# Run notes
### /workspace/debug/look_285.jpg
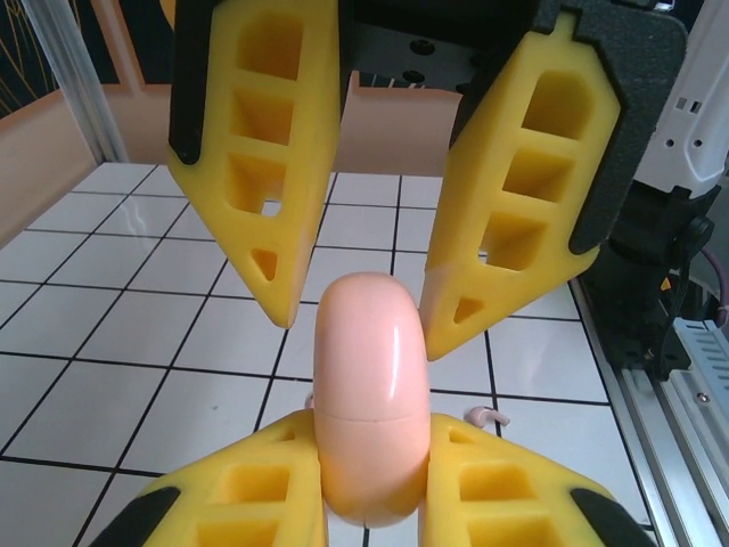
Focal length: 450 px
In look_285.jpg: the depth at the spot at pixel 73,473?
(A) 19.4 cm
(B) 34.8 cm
(B)
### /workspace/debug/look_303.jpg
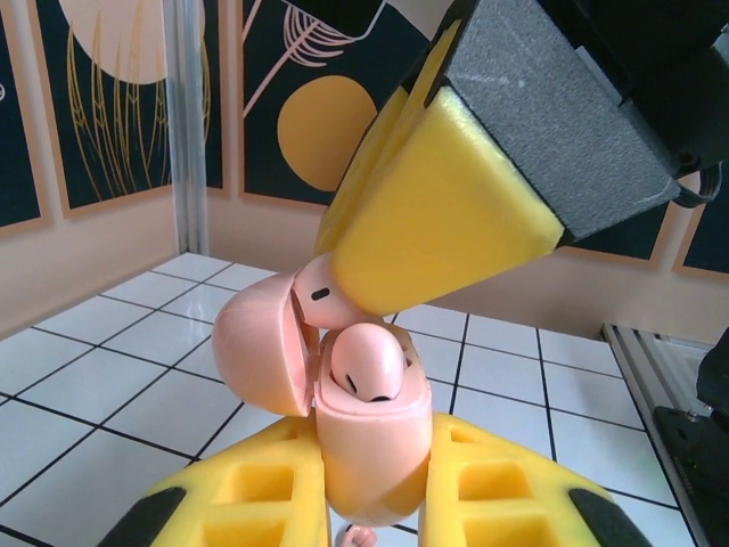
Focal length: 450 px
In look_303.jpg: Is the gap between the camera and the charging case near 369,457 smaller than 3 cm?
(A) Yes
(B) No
(B)
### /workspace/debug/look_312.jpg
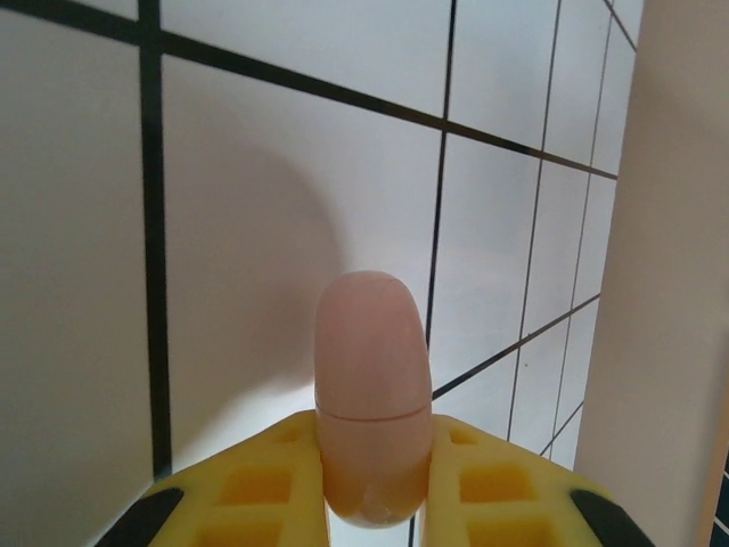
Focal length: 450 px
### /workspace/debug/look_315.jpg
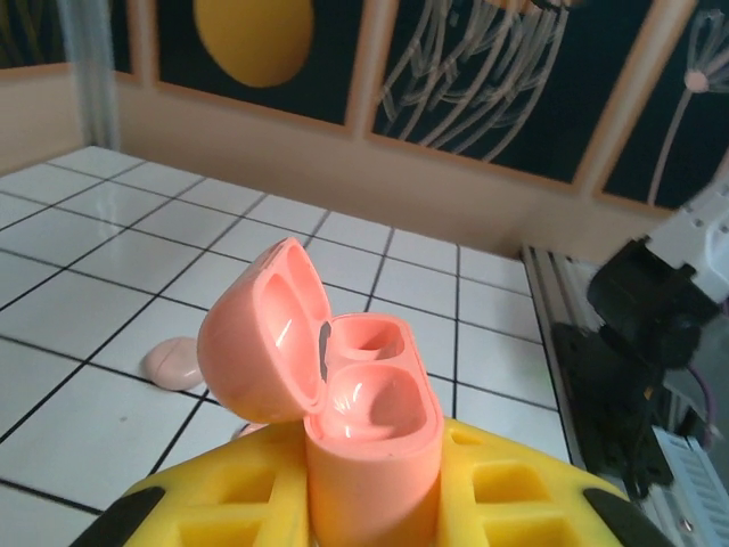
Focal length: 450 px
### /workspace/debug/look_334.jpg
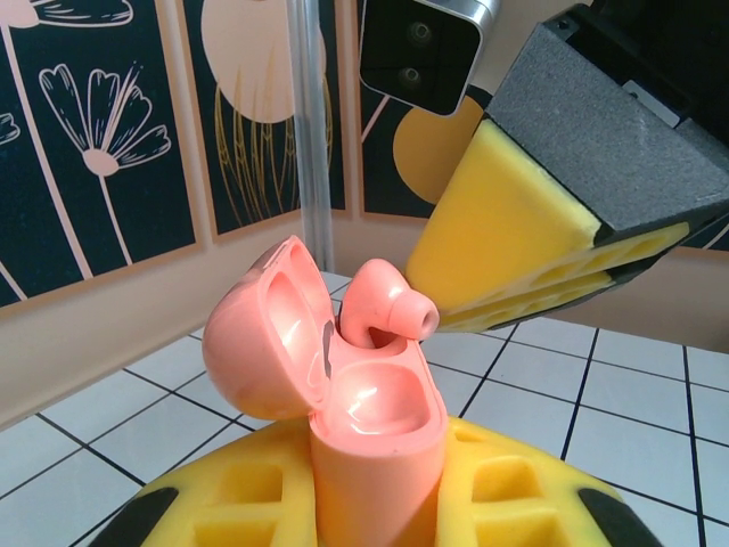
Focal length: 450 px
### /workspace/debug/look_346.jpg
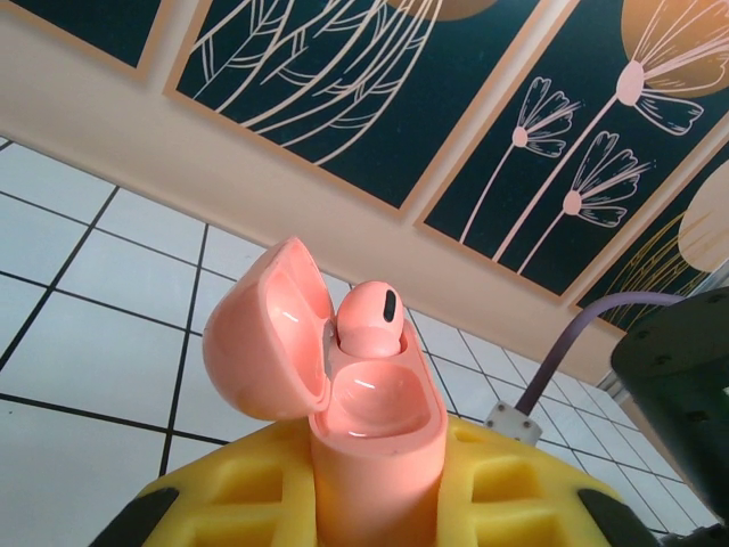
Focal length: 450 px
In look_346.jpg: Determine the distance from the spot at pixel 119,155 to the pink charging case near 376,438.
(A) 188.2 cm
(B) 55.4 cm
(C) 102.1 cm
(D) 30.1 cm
(B)
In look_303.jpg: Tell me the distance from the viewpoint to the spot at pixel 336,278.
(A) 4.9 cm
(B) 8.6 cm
(B)
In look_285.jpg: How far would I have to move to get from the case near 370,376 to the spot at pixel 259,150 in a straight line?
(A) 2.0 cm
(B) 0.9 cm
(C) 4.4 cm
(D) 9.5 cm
(C)
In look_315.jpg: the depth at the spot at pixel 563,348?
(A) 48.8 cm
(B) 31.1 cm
(A)
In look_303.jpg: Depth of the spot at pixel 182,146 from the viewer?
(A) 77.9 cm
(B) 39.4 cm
(A)
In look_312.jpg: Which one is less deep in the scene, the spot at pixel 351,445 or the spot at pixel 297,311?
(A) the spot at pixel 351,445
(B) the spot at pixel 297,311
(A)
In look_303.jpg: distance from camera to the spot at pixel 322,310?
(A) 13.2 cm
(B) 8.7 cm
(B)
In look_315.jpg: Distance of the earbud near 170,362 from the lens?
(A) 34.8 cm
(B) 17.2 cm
(A)
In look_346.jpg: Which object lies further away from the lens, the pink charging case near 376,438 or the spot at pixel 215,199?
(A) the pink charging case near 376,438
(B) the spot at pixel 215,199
(B)
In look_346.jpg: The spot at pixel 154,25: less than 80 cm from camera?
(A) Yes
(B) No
(A)
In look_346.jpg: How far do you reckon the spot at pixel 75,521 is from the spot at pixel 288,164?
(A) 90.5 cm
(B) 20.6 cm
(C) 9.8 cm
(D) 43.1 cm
(D)
